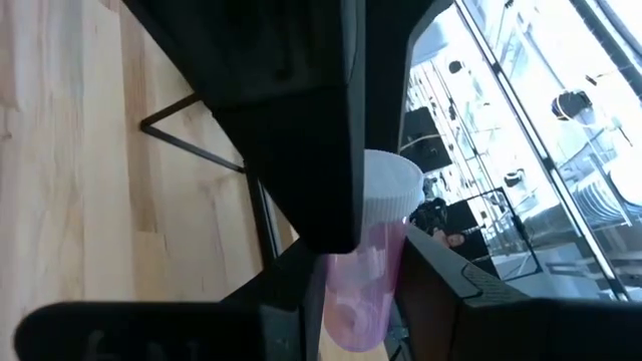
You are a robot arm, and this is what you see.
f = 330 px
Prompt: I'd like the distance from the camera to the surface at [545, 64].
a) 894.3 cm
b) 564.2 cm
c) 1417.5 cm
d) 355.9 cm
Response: d) 355.9 cm

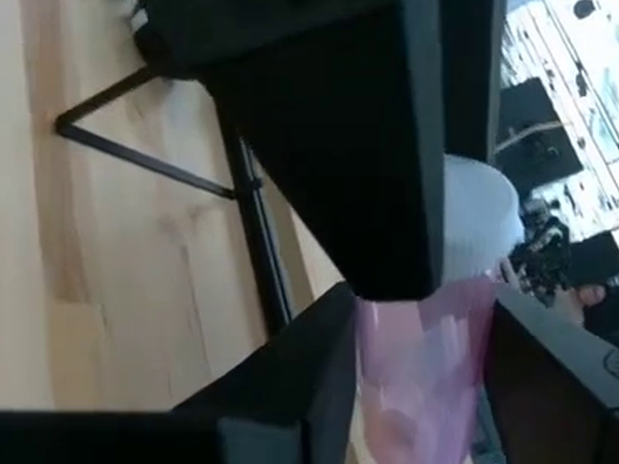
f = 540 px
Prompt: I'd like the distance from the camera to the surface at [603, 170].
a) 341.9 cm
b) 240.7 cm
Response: a) 341.9 cm

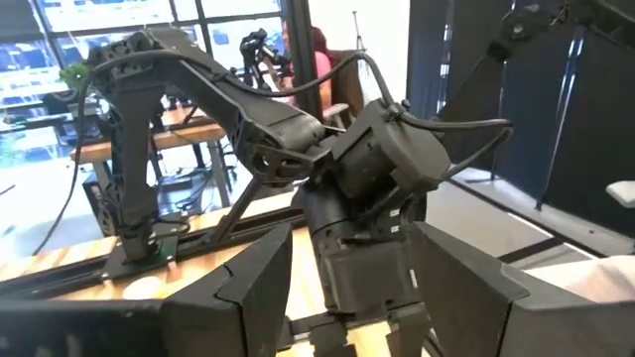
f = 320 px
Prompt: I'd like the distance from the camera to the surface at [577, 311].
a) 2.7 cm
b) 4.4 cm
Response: b) 4.4 cm

